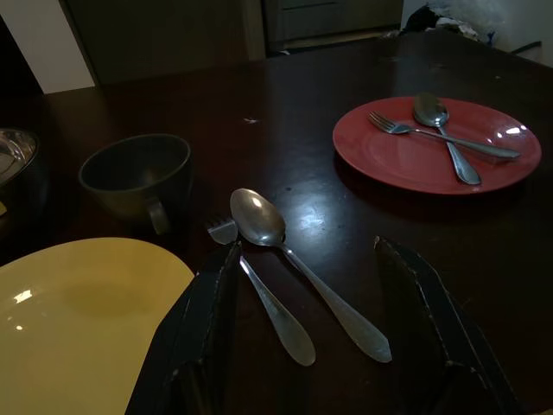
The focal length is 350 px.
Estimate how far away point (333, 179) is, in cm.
36.7
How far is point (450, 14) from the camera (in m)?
1.412
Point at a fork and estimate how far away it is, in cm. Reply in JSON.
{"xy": [292, 335], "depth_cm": 23.3}
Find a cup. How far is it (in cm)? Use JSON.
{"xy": [139, 176], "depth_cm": 34.1}
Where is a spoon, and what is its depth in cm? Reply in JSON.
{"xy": [260, 222], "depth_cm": 30.3}
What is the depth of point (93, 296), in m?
0.261
